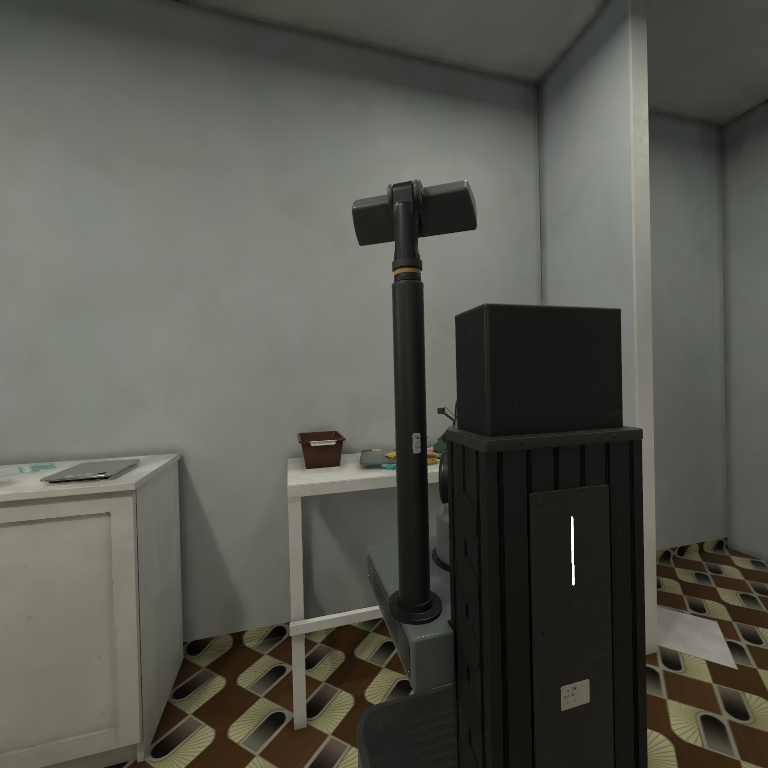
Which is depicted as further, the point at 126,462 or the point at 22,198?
the point at 22,198

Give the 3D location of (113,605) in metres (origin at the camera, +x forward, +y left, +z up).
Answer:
(0.967, 0.739, -0.605)

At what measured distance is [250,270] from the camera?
1444 millimetres

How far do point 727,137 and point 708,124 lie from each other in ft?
0.445

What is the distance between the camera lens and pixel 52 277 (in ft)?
4.167

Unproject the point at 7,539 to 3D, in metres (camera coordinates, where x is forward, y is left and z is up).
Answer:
(0.912, 0.970, -0.401)

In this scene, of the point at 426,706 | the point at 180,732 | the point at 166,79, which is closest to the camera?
the point at 426,706

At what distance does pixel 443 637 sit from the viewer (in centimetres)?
52.2

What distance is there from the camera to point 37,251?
125.9cm

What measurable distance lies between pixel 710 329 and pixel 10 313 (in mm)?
3379

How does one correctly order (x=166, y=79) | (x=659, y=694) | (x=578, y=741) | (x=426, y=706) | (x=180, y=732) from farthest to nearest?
(x=166, y=79), (x=659, y=694), (x=180, y=732), (x=426, y=706), (x=578, y=741)

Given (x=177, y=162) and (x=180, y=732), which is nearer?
(x=180, y=732)

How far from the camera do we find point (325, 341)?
1.524m

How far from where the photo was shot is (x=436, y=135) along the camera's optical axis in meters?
1.657

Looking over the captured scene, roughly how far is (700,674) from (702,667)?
45 millimetres

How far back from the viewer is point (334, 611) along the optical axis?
60.46 inches

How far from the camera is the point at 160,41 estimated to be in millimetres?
1358

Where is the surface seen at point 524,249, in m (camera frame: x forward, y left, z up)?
(1.782, -0.707, 0.677)

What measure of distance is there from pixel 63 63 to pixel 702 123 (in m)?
3.178

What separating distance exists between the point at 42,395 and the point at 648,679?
92.78 inches

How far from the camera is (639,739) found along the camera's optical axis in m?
0.504

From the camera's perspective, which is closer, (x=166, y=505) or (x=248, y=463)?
(x=166, y=505)

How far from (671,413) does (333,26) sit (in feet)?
8.413
